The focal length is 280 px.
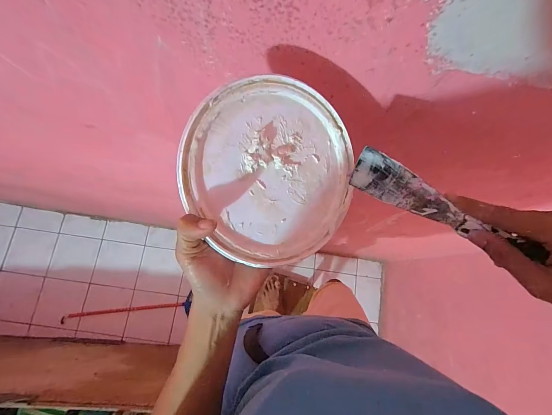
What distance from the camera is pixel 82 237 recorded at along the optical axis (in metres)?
2.144

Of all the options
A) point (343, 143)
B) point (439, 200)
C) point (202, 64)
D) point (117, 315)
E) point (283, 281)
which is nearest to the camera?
point (439, 200)

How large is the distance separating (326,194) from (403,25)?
0.170m

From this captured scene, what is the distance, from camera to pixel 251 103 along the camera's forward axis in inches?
10.35

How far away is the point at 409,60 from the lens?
0.296m

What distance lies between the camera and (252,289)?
279 millimetres

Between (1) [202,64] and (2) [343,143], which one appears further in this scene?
(1) [202,64]

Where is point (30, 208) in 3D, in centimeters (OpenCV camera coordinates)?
(-187.2, 0.4, 216.6)

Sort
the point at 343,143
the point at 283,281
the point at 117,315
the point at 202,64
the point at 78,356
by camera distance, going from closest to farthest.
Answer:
the point at 343,143
the point at 202,64
the point at 283,281
the point at 78,356
the point at 117,315

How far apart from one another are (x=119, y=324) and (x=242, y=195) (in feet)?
7.297

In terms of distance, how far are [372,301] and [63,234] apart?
232.1 centimetres

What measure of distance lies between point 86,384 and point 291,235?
1.715 metres

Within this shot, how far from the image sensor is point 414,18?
252 millimetres

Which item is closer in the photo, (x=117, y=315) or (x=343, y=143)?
(x=343, y=143)

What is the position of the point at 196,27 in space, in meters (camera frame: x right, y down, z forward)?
(-0.083, -0.189, 0.299)

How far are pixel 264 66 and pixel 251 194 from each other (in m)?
0.172

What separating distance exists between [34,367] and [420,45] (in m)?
1.891

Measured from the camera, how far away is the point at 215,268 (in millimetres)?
257

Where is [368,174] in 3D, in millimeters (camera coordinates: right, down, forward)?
(94, -34, 290)

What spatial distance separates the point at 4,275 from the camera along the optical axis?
6.606ft

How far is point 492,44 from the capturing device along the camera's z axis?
0.267 metres

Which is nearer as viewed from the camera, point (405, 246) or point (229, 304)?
point (229, 304)

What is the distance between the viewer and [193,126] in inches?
9.39
